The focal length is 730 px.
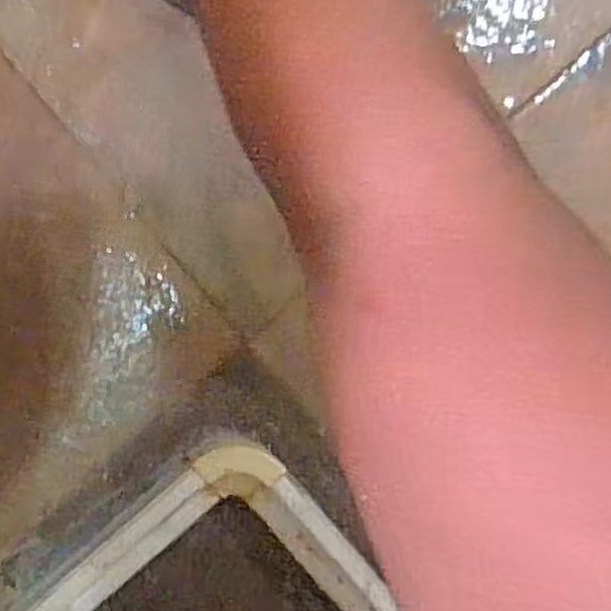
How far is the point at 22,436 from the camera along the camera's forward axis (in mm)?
478

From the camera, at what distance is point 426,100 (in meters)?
0.184

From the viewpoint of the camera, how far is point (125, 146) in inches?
19.73

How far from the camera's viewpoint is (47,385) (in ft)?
1.593

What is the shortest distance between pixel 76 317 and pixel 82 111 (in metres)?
0.148

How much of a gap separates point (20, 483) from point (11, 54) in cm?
30.4

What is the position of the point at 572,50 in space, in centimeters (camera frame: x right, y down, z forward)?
(19.5, -19.4, 59.3)

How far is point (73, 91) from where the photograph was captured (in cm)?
49.9

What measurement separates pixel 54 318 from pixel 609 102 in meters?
0.443

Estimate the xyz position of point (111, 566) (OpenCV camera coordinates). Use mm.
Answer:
(-125, 166, 447)

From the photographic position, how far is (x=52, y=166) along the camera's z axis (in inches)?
19.48

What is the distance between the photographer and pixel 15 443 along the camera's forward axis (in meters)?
0.477

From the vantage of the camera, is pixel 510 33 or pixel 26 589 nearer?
pixel 26 589

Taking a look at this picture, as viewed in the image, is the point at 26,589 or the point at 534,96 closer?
the point at 26,589

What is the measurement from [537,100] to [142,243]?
0.319 metres

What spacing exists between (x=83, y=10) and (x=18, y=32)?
0.049 m

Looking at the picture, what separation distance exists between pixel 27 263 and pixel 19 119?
10.4cm

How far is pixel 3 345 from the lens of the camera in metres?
0.480

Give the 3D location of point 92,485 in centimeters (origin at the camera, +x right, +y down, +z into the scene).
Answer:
(-15.0, 12.5, 48.5)

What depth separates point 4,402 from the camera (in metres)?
0.477
